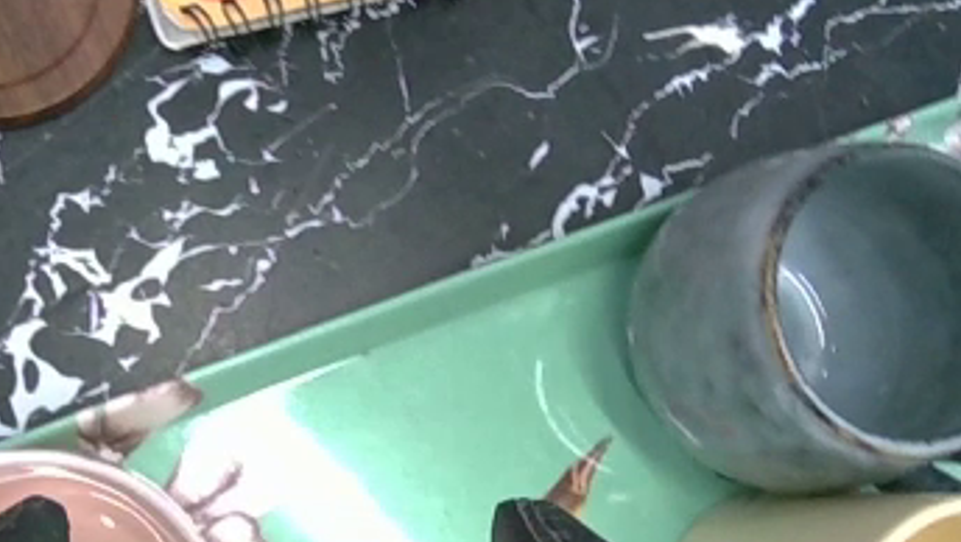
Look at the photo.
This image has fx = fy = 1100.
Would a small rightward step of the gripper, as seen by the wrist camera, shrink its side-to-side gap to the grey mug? yes
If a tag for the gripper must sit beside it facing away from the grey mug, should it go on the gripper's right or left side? left
